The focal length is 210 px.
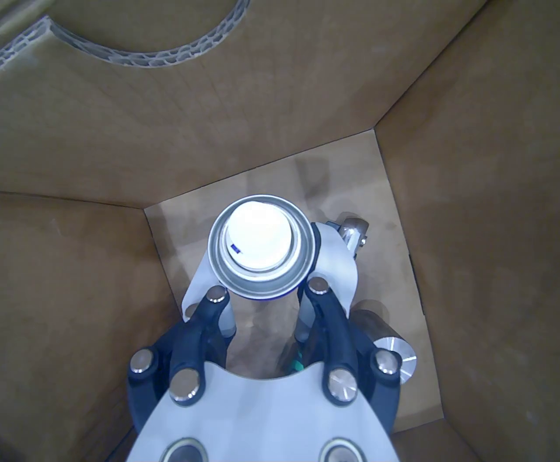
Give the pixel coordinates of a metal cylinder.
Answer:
(394,348)

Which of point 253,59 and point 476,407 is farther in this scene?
point 476,407

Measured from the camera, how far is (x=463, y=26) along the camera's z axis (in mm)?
73

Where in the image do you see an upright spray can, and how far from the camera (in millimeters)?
(261, 248), 87 millimeters

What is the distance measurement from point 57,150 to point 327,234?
12.1 cm

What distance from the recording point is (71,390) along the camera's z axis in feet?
0.317

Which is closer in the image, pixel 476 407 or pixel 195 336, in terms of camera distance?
pixel 195 336

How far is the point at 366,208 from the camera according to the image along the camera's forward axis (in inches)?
7.24

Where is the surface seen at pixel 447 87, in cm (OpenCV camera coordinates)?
(8.5, -7.1, 9.5)

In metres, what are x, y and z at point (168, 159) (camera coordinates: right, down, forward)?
(-0.061, -0.040, 0.118)

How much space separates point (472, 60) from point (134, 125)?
0.466ft

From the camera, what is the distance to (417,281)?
0.185 meters

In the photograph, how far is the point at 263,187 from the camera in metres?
0.189

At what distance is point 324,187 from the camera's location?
0.185 metres

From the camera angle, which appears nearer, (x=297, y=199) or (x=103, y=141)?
(x=103, y=141)

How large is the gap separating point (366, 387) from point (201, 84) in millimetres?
113

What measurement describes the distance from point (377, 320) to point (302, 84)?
0.174 meters

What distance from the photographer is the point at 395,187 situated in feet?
0.564

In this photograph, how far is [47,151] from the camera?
0.247ft
